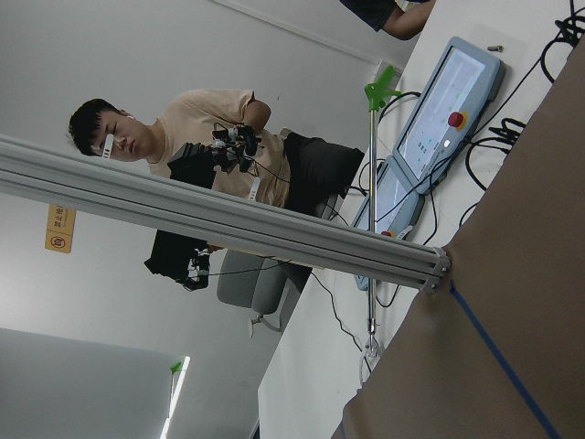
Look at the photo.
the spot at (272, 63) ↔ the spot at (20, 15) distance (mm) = 1256
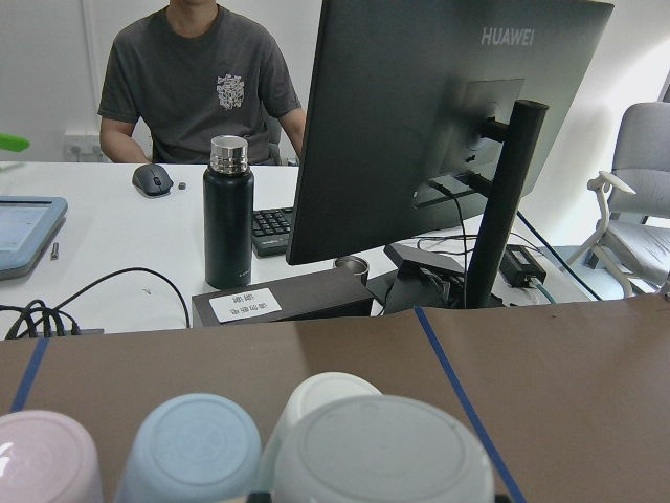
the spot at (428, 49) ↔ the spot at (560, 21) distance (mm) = 249
